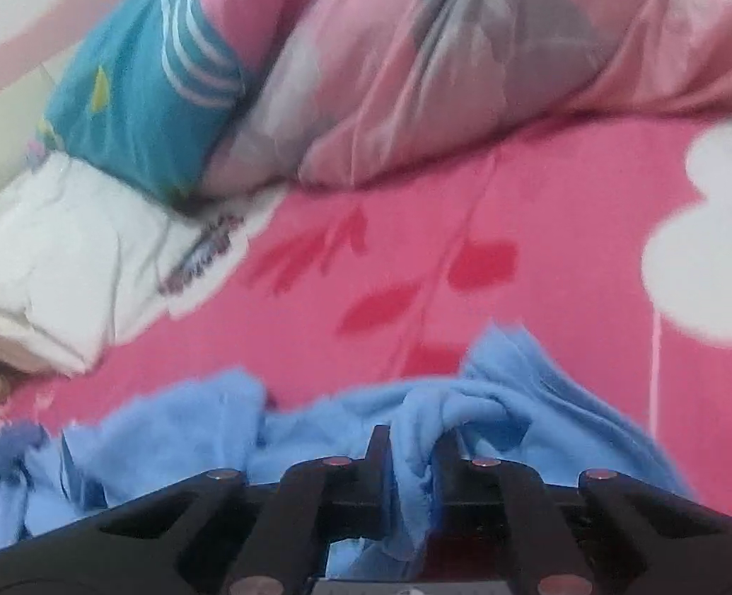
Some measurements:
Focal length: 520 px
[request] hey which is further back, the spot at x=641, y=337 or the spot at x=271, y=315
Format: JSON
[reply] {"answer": "spot at x=271, y=315"}
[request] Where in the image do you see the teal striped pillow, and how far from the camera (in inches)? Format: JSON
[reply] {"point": [140, 80], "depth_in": 20.1}
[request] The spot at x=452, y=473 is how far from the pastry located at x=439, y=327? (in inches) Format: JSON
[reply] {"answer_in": null}
